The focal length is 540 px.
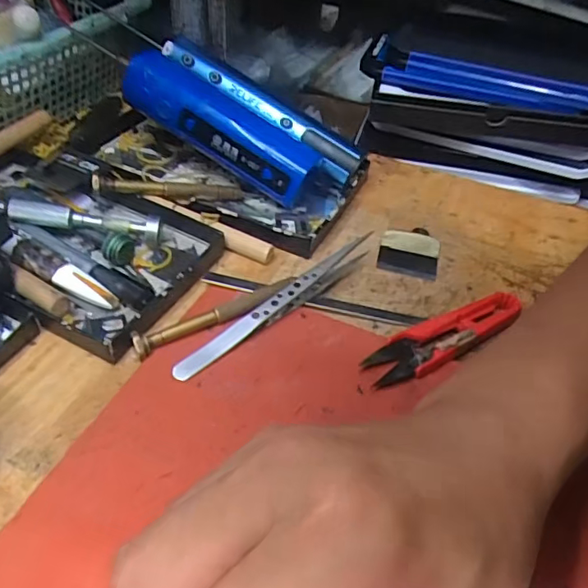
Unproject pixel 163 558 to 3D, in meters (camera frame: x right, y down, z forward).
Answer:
(-0.033, 0.067, 0.138)

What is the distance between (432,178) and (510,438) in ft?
0.841

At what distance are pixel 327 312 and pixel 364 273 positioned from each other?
4.3 centimetres

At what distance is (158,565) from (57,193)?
257 millimetres

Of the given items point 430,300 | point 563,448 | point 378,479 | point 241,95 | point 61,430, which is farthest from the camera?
point 241,95

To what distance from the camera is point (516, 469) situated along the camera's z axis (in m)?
0.168

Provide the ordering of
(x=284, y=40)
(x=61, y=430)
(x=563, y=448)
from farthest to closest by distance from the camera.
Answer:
(x=284, y=40) → (x=61, y=430) → (x=563, y=448)

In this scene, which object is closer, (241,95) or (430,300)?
(430,300)

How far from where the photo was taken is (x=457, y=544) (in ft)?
0.464

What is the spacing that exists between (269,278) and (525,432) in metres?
0.169

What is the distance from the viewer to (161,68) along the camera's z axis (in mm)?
334

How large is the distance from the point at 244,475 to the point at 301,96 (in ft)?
1.773

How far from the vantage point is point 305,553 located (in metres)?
0.126

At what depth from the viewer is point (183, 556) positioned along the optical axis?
13.8 cm

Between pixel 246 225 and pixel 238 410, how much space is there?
0.120 metres

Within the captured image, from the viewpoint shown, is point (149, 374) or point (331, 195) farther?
point (331, 195)

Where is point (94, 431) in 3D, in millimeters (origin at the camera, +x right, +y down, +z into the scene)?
(-84, 58, 228)

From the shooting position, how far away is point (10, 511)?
206 millimetres

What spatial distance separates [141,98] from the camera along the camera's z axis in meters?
0.333

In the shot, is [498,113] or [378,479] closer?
[378,479]

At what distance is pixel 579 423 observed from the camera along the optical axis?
0.186m

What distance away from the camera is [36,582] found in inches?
7.27

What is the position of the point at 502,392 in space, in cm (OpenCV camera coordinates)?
(7.4, 3.5, 19.4)
